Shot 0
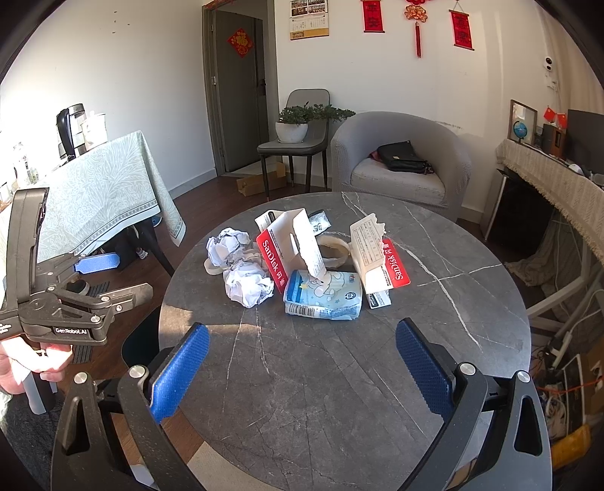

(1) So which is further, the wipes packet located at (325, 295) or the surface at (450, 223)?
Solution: the surface at (450, 223)
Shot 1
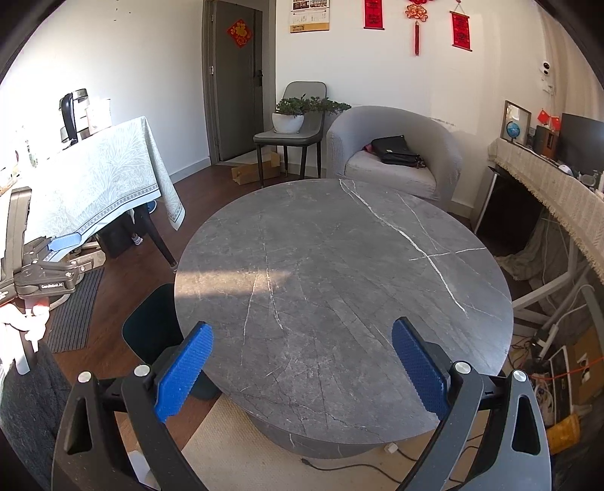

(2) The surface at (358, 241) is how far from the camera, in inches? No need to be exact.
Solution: 13 inches
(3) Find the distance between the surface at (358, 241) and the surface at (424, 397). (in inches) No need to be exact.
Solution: 10 inches
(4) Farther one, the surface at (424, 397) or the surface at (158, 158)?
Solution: the surface at (158, 158)
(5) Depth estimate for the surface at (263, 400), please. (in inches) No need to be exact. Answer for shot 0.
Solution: 6 inches
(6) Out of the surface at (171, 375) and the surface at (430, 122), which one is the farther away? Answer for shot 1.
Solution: the surface at (430, 122)
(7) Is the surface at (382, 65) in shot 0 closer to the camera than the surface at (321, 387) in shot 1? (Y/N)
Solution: N
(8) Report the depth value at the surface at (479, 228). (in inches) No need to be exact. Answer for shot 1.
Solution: 49 inches
